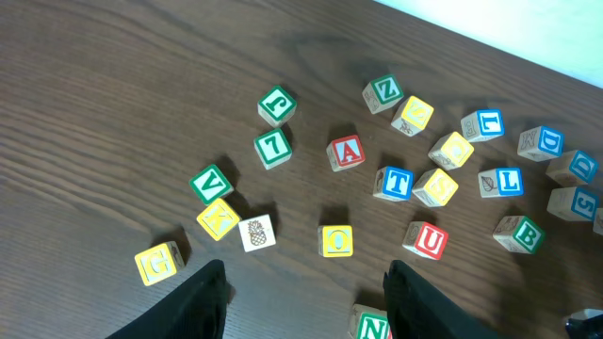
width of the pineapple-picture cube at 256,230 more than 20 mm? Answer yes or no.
yes
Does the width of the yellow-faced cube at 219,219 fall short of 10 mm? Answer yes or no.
no
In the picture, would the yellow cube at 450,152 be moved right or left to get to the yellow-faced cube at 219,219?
left
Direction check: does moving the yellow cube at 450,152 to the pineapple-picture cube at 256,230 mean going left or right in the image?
left
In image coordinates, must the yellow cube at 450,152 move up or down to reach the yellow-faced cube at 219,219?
down
